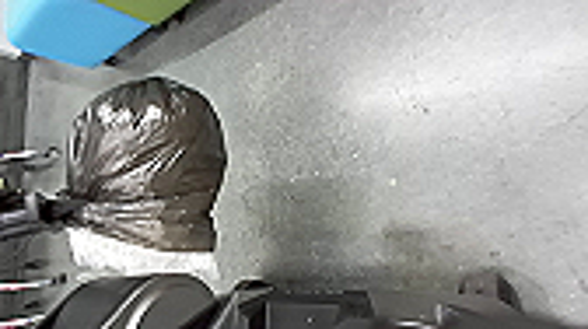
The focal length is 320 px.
Which side should I shove the trash bag @ [145, 169] from, right or left, so it slides out of the frame across the closer side edge?
=> right
Should a planner that only sees the right half of the picture be able to grasp the trash bag @ [145, 169]?
=> no
